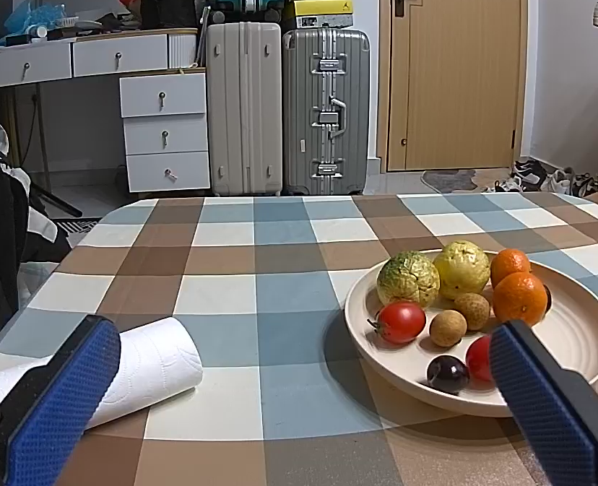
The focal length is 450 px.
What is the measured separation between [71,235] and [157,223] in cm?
128.7

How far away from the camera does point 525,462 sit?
19.0cm

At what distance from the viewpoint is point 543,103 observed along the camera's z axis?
219.7 centimetres

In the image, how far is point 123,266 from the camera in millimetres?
396

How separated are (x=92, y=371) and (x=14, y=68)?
1.846 m

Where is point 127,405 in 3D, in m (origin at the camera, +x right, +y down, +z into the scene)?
(-0.091, 0.089, 0.215)

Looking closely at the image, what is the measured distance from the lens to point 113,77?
189.1 centimetres

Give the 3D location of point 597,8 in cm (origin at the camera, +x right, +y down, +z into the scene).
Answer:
(123.7, -91.9, 132.4)

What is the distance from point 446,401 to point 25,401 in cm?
19.6

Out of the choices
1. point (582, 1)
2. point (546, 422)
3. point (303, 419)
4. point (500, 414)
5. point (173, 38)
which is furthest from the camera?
point (582, 1)

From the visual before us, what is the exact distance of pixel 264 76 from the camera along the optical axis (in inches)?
62.88

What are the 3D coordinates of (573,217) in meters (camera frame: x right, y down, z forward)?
(0.362, -0.024, 0.505)

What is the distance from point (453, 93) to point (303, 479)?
7.834 ft

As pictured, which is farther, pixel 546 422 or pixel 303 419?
pixel 303 419

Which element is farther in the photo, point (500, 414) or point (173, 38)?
point (173, 38)

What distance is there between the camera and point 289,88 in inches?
64.77

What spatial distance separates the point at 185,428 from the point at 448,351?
0.172 meters

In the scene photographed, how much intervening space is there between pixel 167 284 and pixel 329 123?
142.4cm

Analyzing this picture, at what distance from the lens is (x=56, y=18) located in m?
1.647

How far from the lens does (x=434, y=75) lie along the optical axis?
2173 mm

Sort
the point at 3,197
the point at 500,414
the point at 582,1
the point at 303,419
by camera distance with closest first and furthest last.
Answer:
the point at 500,414
the point at 303,419
the point at 3,197
the point at 582,1

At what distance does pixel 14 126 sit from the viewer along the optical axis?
5.693 ft

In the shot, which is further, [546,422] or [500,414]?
[500,414]
